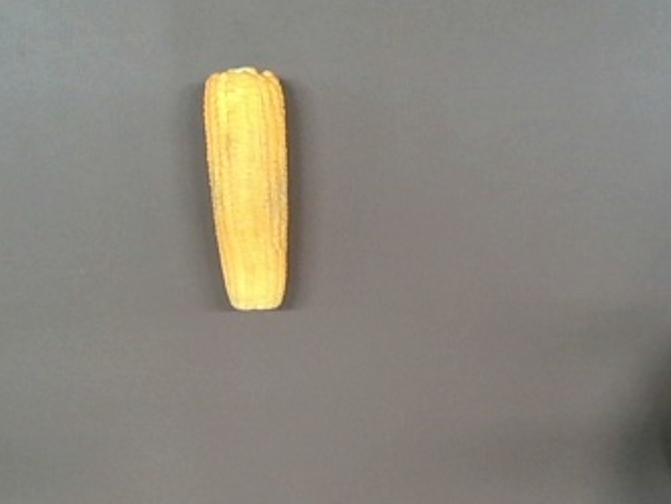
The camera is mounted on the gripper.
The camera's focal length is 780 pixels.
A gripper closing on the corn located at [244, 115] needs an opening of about 48mm.
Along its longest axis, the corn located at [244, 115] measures 151mm.
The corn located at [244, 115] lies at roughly 481mm from the camera.
